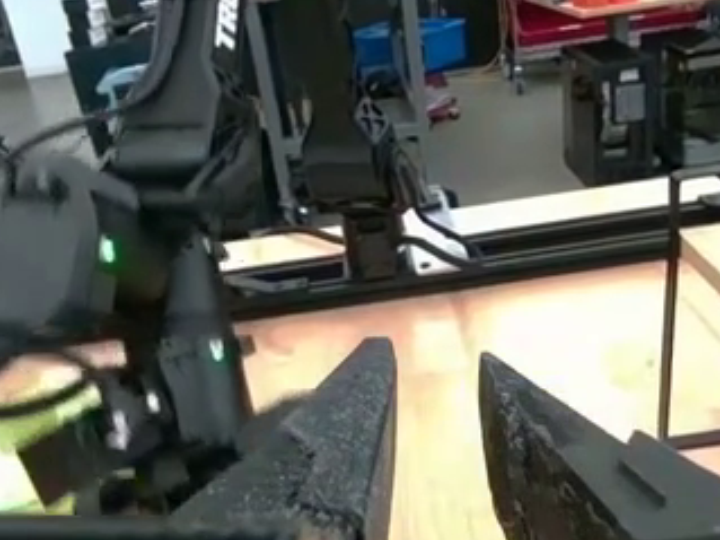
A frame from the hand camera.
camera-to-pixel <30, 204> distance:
30.7 cm
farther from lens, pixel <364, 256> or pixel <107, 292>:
Pixel <364, 256>
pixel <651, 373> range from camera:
51.7 cm
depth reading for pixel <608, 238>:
67.9 cm
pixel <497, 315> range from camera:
61.3 cm
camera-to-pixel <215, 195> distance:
35.8 cm
